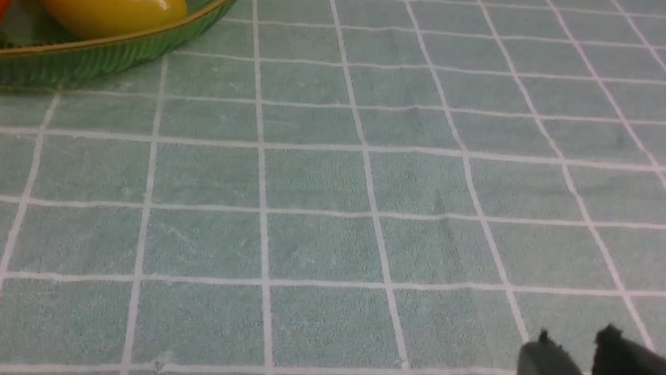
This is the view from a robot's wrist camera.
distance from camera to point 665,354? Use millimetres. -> About 281 millimetres.
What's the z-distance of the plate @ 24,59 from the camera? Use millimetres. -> That's 321 millimetres.
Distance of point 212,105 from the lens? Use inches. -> 14.1 inches, roughly.
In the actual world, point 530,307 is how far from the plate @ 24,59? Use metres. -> 0.238 metres or so.
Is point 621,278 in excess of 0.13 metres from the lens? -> yes
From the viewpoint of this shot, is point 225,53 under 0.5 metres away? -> yes
